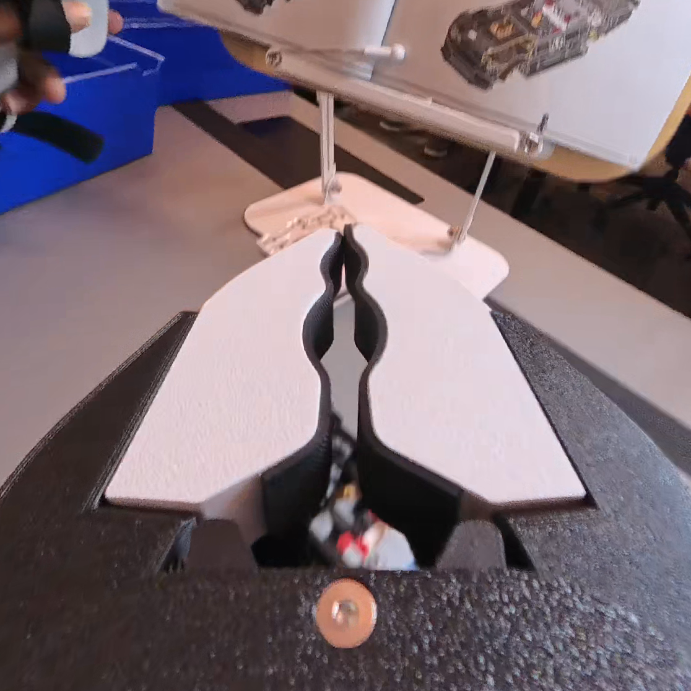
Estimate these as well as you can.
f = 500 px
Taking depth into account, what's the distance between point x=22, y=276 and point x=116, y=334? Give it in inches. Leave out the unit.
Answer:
3.7
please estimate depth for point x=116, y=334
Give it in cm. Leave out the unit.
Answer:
34.0
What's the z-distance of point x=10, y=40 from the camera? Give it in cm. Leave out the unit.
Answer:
24.2
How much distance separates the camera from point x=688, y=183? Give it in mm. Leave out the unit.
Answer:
2636
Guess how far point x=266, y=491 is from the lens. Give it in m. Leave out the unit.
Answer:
0.071
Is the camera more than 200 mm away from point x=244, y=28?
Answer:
yes
